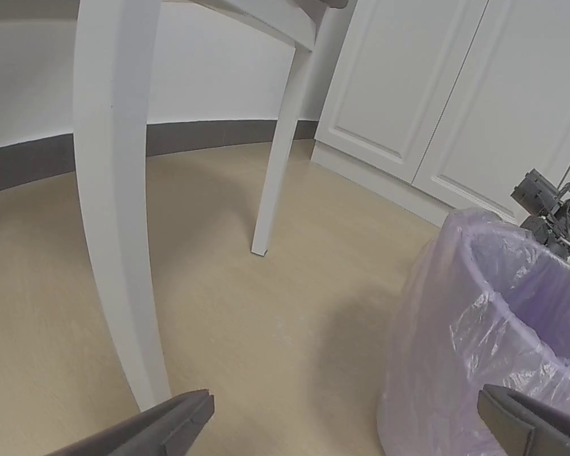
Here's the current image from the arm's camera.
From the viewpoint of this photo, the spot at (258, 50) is 0.91 m away.
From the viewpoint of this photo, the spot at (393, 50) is 0.79 m away.
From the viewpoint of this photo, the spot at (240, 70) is 0.91 m away.
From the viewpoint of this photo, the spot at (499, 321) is 0.14 m away.
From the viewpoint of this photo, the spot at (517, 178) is 0.67 m away.
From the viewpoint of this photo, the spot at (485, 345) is 0.14 m away.
